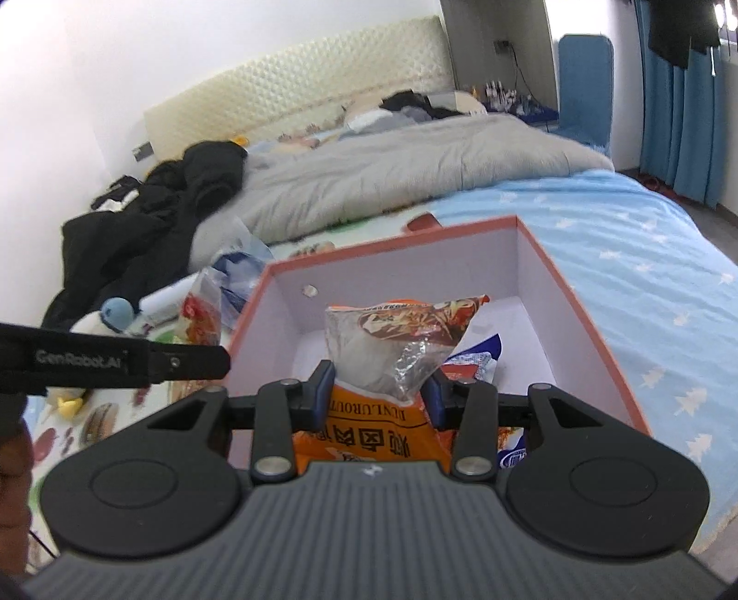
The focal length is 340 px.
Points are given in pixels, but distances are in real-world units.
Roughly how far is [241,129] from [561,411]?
77.58 inches

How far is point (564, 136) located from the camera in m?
1.308

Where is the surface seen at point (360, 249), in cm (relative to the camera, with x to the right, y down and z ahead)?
(-1.5, -4.2, 38.8)

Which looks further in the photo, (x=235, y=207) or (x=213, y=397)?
(x=235, y=207)

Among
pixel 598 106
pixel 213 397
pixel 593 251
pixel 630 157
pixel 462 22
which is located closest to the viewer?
pixel 213 397

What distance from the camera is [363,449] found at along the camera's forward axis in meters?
0.115

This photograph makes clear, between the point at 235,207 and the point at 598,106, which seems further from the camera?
the point at 598,106

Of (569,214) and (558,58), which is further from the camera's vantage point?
(558,58)

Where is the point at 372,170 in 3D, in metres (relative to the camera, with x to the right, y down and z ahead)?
(-0.004, -0.261, 0.734)

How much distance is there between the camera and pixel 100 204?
4.988 feet

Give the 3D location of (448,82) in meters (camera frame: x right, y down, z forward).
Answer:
(0.413, -1.141, 1.637)

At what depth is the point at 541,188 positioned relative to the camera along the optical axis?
0.614 m

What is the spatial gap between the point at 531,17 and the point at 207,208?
174.3cm

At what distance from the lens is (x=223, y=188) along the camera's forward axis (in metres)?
0.699

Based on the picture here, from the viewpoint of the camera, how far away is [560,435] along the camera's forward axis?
0.061 m

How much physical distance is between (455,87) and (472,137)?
3.859 feet

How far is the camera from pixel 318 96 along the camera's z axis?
5.302ft

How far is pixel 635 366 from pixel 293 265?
0.406 metres

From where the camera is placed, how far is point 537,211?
565 millimetres

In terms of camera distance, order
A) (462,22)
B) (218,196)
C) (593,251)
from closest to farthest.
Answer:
(593,251)
(218,196)
(462,22)

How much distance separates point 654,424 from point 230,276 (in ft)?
1.771

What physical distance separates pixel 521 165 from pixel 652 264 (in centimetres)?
36.0

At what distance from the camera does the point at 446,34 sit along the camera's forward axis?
58.74 inches
